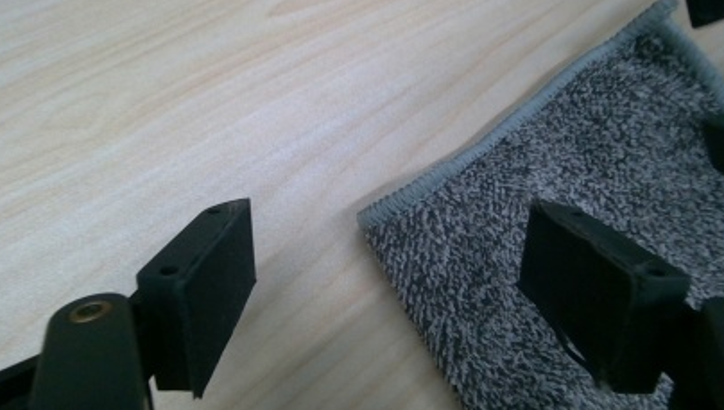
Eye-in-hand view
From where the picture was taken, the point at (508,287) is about 104 millimetres away.
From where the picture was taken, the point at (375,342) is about 113 millimetres away.
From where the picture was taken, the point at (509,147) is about 128 millimetres away.
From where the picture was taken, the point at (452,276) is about 103 millimetres away.
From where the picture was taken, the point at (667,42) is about 155 millimetres away.
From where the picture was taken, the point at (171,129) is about 128 millimetres away.
